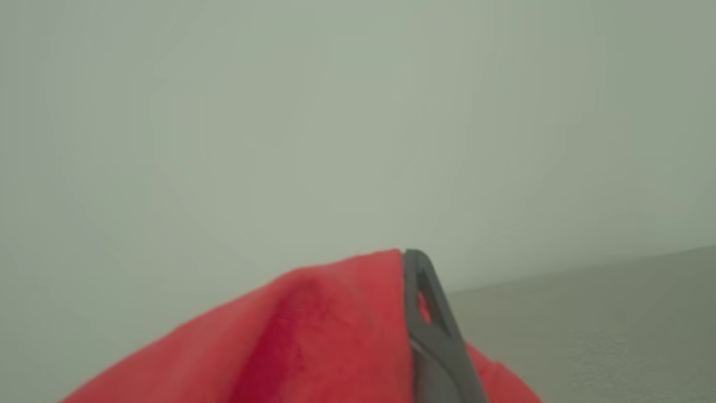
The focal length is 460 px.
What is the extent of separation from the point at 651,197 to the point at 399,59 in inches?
26.53

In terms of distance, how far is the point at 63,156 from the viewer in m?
0.626

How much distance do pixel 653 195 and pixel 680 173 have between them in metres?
0.083

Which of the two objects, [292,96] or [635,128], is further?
[635,128]

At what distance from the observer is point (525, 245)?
35.17 inches

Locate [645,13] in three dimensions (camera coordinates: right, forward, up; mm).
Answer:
(530, 807, 350)

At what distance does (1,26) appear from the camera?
56.8 centimetres

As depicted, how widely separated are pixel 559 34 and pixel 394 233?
1.469 ft

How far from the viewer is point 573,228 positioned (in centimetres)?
91.8

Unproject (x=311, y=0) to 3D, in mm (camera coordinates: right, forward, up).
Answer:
(-66, 652, 282)

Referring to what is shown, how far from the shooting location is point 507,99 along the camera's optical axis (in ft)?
2.551

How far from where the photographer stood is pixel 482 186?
818 mm

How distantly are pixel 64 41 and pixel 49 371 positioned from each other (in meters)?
0.481

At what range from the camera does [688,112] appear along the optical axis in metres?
0.918

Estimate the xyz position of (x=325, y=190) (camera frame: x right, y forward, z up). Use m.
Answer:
(-0.054, 0.740, 0.019)

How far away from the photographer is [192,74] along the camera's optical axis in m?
0.641

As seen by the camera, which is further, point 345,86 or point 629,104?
point 629,104

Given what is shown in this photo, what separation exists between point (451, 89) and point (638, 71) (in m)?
0.405

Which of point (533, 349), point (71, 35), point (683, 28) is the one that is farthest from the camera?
point (683, 28)

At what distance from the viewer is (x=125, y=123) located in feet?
2.084

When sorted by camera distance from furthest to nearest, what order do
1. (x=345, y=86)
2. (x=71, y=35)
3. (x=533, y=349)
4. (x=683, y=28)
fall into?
(x=683, y=28) > (x=345, y=86) > (x=71, y=35) > (x=533, y=349)

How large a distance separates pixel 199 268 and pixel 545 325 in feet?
1.688

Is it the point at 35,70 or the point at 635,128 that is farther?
the point at 635,128
